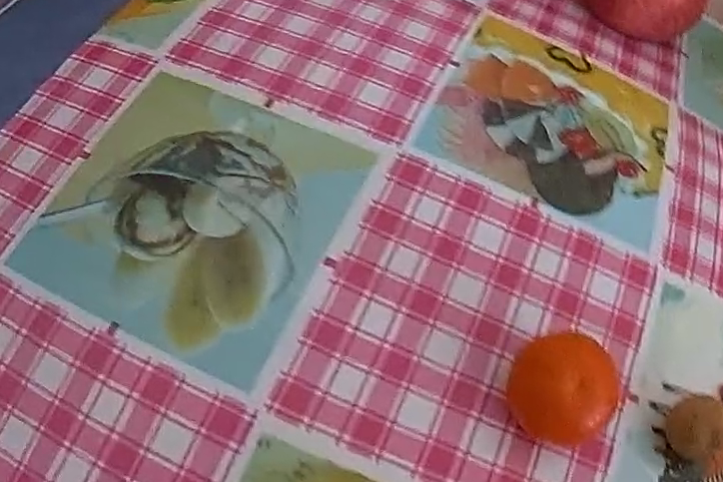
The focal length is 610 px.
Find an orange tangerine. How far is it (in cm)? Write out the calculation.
Position in the image: (562, 388)
Edge pixels: (504, 390), (622, 390)
Apparent size = 622 − 504 = 118 px
Physical size ≈ 4.0 cm
Distance from the camera = focal length × physical size ÷ apparent size = 610 × 4.0 ÷ 118 = 20.7 cm
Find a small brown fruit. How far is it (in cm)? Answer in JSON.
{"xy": [700, 426], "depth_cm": 20.9}
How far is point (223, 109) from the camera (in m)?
0.25
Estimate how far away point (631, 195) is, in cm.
27.0
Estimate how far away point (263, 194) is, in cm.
23.4
